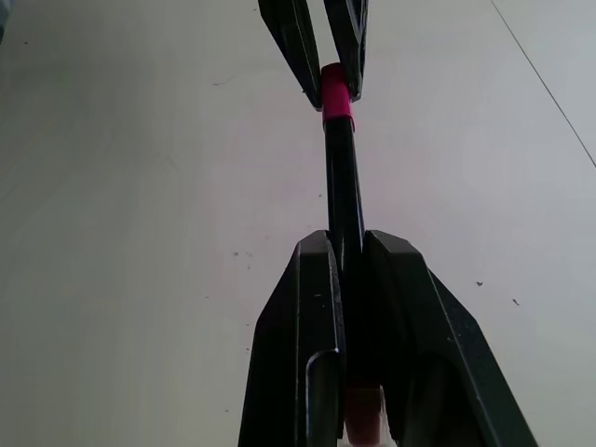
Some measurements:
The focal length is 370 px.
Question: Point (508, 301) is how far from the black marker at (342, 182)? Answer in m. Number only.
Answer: 0.132

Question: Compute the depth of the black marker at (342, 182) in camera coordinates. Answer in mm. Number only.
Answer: 101

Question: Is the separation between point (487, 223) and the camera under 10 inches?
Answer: Yes

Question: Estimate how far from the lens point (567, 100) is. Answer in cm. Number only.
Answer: 26.5

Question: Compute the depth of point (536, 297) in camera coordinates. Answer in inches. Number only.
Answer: 7.2

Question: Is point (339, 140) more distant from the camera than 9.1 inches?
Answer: No

